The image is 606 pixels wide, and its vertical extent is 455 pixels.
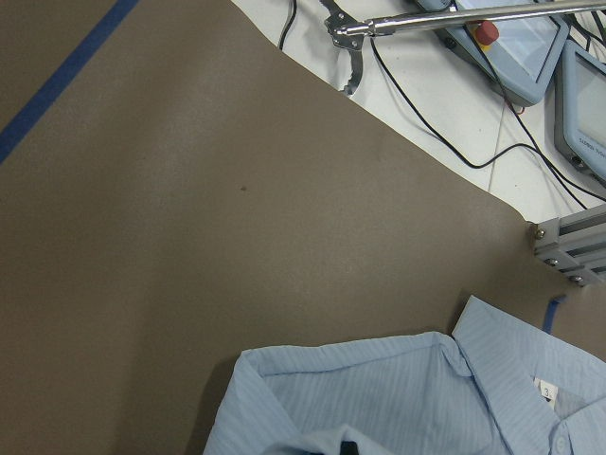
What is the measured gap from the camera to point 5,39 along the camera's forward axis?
240 mm

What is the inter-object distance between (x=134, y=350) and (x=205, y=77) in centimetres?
17.6

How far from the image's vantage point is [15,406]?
0.195 m

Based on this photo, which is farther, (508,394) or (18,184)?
(508,394)

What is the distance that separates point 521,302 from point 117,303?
0.306 metres

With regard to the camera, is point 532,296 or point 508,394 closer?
point 508,394

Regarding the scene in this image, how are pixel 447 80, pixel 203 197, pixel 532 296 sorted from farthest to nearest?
1. pixel 447 80
2. pixel 532 296
3. pixel 203 197

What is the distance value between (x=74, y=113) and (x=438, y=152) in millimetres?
409

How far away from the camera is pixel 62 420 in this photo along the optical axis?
0.201 metres

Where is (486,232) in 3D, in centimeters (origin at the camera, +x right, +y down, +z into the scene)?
(15.2, 0.2, 36.6)

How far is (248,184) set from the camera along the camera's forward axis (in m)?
0.281

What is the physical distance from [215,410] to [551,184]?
1.865 ft

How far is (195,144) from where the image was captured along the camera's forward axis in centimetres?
27.3

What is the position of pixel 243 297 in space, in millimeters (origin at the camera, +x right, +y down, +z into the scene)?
(-35, 39, 258)

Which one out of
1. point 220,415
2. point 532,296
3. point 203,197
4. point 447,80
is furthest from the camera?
point 447,80

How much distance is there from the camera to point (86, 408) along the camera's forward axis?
207 millimetres

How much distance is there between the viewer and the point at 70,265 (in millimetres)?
222

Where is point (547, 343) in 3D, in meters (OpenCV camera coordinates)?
(0.200, 0.093, 0.359)

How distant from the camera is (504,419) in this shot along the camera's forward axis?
0.315 metres

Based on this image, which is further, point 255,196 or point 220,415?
point 255,196

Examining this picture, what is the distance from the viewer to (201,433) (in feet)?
0.741

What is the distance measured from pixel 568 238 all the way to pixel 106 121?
0.349 m

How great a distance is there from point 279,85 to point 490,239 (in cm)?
21.2
